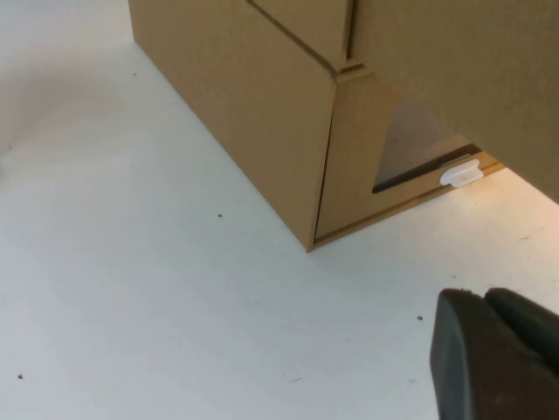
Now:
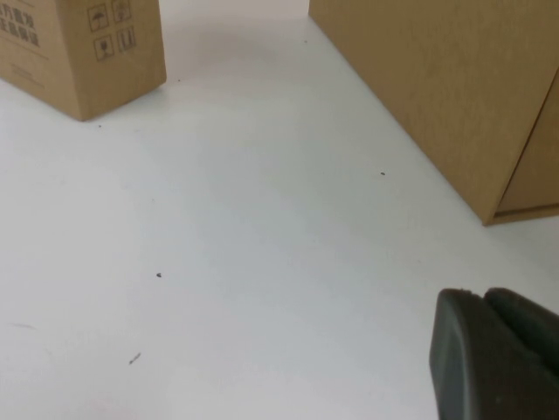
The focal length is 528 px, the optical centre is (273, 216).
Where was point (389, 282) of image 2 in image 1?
[232, 327]
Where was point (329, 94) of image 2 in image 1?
[164, 133]
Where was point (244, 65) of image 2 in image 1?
[75, 112]
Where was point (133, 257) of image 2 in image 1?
out of view
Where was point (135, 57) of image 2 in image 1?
out of view
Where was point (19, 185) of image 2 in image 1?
out of view
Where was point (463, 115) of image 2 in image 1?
[273, 160]
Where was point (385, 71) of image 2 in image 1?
[209, 109]
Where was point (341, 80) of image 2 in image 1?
[173, 115]
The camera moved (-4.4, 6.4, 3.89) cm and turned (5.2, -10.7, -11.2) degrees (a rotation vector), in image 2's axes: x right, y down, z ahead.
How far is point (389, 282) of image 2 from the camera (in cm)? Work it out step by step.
Same point in image 1: (232, 327)
Lens distortion: small
With the camera's turn undone = (232, 327) rotated by (-5.2, 10.7, 11.2) degrees = (304, 377)
Disparity in y = 377 − 282 = 95 px
Pixels from centre = 377 − 216 = 161 px
Depth = (focal length × move down − pixels from centre × move ahead) ÷ disparity = (528 × 6.4 − 161 × 3.89) ÷ 95 = (3379.2 − 626.29) ÷ 95 = 2752.91 ÷ 95 = 29.0 cm
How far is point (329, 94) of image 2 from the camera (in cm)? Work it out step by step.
Same point in image 1: (164, 133)
Lens distortion: small
With the camera's turn undone = (164, 133) rotated by (-5.2, 10.7, 11.2) degrees = (277, 173)
Disparity in y = 173 − 94 = 79 px
Pixels from centre = 173 − 216 = -43 px
Depth = (focal length × move down − pixels from centre × move ahead) ÷ disparity = (528 × 6.4 − (-43) × 3.89) ÷ 79 = (3379.2 − (-167.27)) ÷ 79 = 3546.47 ÷ 79 = 44.9 cm
